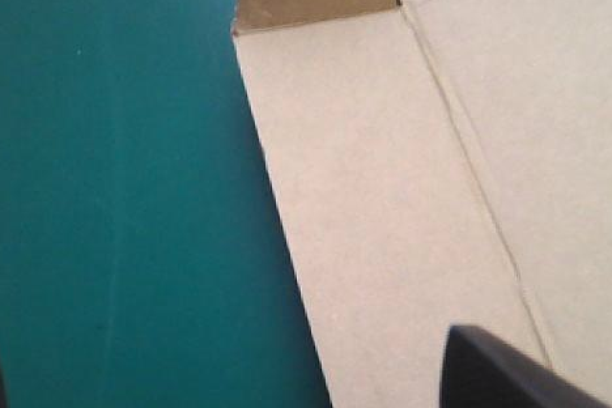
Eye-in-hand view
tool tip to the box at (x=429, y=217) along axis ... 200 mm
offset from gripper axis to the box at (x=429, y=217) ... right: 108 mm / down: 46 mm
